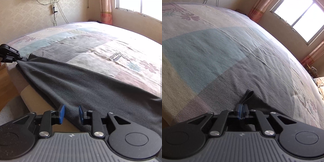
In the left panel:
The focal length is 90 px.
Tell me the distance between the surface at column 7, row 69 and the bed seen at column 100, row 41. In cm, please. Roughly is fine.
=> Roughly 53 centimeters in a straight line.
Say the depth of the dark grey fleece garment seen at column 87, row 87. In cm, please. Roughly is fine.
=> 23 centimeters or so.
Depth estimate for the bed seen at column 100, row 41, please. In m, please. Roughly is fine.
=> Looks like 0.53 meters.
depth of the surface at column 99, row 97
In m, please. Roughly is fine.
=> The camera is 0.21 meters from the surface at column 99, row 97.
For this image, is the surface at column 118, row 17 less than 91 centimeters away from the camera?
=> nope
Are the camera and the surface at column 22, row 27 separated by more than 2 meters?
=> nope
